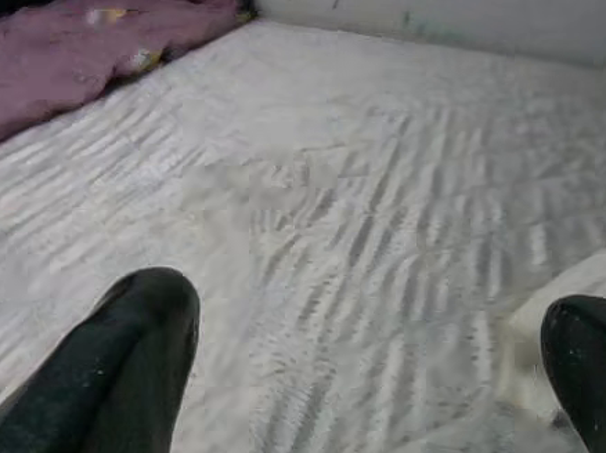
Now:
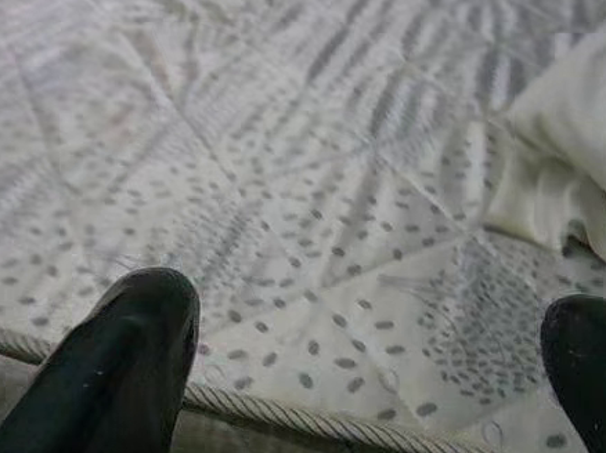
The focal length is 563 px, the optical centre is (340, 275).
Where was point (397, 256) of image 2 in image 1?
[435, 427]
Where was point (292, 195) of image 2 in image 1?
[353, 371]
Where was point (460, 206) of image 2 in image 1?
[475, 385]
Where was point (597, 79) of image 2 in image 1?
hidden
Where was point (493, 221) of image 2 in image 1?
[501, 401]
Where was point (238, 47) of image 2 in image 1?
[290, 231]
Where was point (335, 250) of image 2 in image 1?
[391, 420]
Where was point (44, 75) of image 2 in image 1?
[139, 249]
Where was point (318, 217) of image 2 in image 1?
[375, 391]
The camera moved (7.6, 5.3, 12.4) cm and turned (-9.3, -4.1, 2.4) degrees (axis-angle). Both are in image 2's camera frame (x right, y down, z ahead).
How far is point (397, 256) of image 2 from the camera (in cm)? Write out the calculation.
Match in image 1: (435, 427)
Lens distortion: small
With the camera's turn undone = (435, 427) rotated by (9.3, 4.1, -2.4) degrees = (478, 329)
Shift in x = 478 - 397 = 81 px
Pixels from centre = 478 - 340 = 138 px
Depth = (focal length * move right - pixels from centre * move ahead) / shift = (563 * 7.6 - 138 * 12.4) / 81 = (4278.8 - 1711.2) / 81 = 2567.6 / 81 = 31.7 cm
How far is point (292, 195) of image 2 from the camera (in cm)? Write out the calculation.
Match in image 1: (353, 371)
Lens distortion: small
With the camera's turn undone = (353, 371) rotated by (9.3, 4.1, -2.4) degrees = (395, 277)
Shift in x = 395 - 292 = 103 px
Pixels from centre = 395 - 340 = 55 px
Depth = (focal length * move right - pixels from centre * move ahead) / shift = (563 * 7.6 - 55 * 12.4) / 103 = (4278.8 - 682) / 103 = 3596.8 / 103 = 34.9 cm
